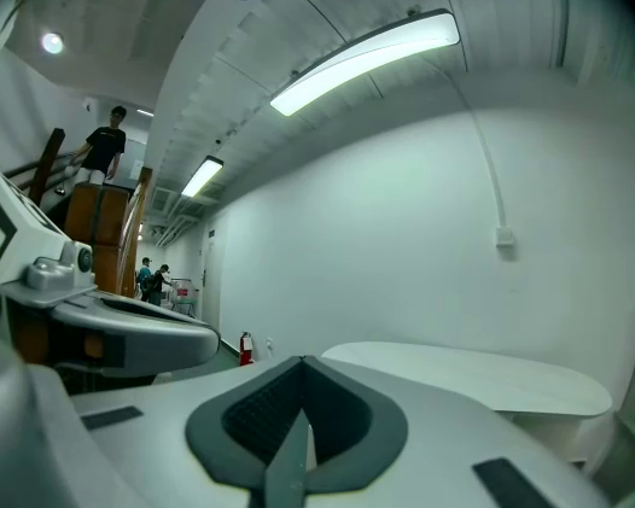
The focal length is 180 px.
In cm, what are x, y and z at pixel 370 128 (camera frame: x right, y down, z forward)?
(42.0, -99.4, 128.3)

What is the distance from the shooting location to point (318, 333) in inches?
52.33

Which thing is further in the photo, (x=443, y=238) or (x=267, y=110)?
(x=267, y=110)

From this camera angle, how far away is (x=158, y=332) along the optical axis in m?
0.07

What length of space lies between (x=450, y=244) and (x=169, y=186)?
407.8 centimetres

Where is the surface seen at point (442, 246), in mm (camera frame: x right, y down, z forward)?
(683, -49, 899)

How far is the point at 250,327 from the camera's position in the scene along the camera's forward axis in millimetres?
1937

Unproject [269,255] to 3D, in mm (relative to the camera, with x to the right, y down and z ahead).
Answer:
(-495, 9, 1851)

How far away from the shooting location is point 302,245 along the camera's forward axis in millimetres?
1565

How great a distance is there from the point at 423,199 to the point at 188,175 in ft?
10.60

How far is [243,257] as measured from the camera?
2213mm

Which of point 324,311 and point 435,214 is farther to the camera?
point 324,311

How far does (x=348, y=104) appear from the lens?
1382 millimetres

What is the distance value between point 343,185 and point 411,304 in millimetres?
976

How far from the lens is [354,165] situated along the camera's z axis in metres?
1.34

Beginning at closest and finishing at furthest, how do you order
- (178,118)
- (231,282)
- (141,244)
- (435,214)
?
(435,214), (178,118), (231,282), (141,244)

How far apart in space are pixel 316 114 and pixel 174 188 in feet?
9.84

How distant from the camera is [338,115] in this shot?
59.53 inches

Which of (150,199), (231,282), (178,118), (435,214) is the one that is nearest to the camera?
(435,214)

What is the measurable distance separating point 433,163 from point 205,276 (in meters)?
3.72

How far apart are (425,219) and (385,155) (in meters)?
0.55

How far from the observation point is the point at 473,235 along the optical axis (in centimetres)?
79.9

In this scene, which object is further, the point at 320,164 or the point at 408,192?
the point at 320,164
